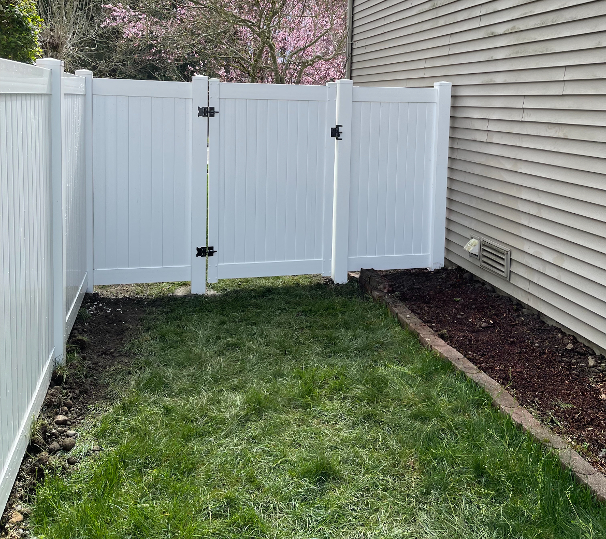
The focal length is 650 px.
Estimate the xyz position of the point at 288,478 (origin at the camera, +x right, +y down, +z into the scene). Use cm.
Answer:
(-6, 82, 256)

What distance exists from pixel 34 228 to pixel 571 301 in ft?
10.2

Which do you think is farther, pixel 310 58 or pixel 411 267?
pixel 310 58

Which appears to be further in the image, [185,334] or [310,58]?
[310,58]

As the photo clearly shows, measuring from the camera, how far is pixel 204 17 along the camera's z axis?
1094 centimetres

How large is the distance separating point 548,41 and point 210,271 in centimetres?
292

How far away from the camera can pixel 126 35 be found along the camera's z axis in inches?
515

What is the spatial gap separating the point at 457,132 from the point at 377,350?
2457 millimetres

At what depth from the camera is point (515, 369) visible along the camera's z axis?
365 centimetres

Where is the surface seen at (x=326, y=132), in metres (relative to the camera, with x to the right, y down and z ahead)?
(0.19, -1.10, 5.25)

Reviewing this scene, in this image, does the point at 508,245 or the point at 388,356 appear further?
the point at 508,245

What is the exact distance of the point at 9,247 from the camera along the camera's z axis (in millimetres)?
2248

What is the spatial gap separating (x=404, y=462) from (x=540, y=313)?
7.05 feet

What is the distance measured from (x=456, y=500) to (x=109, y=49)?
16.4 m

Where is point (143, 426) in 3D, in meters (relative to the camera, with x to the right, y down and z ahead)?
(-0.72, 0.71, 2.95)

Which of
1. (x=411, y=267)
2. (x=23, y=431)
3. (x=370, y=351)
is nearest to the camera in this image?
(x=23, y=431)

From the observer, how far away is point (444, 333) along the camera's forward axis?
415 centimetres

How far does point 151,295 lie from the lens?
16.8ft

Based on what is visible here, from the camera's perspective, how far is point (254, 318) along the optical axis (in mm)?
4570

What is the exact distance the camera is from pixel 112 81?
15.3 feet

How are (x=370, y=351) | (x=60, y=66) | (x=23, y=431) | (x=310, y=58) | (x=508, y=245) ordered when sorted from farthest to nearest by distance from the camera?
(x=310, y=58) > (x=508, y=245) > (x=370, y=351) > (x=60, y=66) > (x=23, y=431)

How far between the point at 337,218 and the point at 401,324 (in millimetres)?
1278

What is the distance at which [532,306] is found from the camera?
449 centimetres
